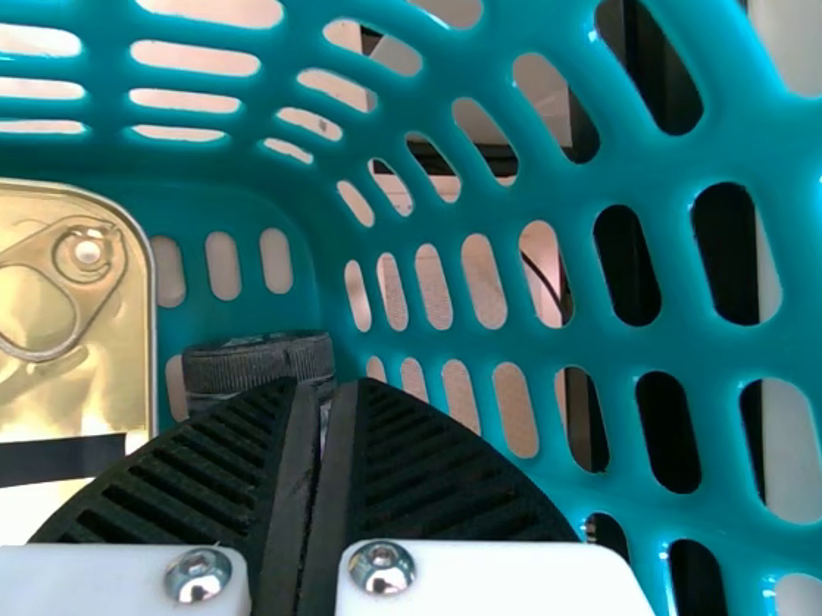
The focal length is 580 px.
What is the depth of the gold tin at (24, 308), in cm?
11.4
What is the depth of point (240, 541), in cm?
7.9
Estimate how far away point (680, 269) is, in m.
0.09
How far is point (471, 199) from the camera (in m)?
0.13
